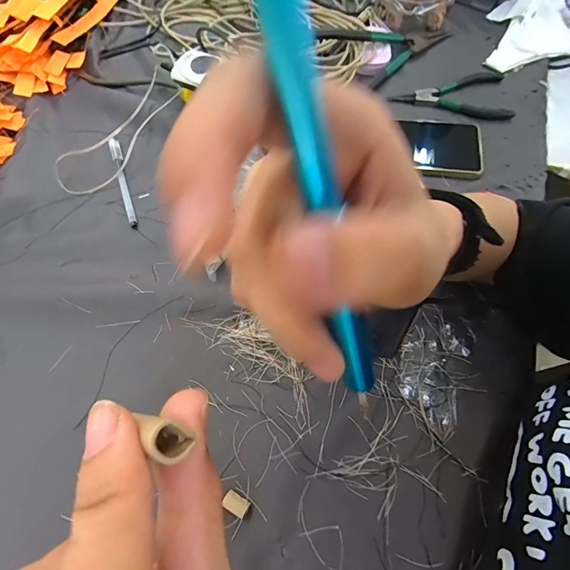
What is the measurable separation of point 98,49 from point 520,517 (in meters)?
0.730

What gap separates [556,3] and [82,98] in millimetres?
668

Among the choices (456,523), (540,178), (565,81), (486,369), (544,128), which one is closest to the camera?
(456,523)

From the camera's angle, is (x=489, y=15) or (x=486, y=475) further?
(x=489, y=15)

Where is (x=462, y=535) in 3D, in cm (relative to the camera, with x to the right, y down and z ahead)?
(13.0, 18.5, 26.4)

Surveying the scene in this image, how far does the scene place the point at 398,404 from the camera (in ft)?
1.013

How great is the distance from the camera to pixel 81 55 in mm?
515

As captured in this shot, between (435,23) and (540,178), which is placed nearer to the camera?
(540,178)

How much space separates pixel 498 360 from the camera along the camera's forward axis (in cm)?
31.6

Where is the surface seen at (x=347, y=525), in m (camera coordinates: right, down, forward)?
(0.047, 0.185, 0.272)

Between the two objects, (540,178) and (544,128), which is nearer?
(540,178)

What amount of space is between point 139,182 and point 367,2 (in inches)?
17.04

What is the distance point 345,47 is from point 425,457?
1.696 ft

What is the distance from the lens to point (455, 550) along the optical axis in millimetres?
261

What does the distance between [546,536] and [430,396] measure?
115mm

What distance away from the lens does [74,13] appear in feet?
1.789

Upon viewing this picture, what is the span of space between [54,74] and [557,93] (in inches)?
27.06

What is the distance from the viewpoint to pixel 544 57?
50.4cm

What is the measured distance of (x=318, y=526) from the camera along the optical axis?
0.272 m

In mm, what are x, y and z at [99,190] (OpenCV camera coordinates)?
(-223, -113, 422)

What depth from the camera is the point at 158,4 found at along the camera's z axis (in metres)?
0.567

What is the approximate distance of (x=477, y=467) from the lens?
10.93 inches

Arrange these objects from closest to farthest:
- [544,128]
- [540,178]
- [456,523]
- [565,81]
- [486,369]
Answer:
[456,523]
[486,369]
[540,178]
[544,128]
[565,81]
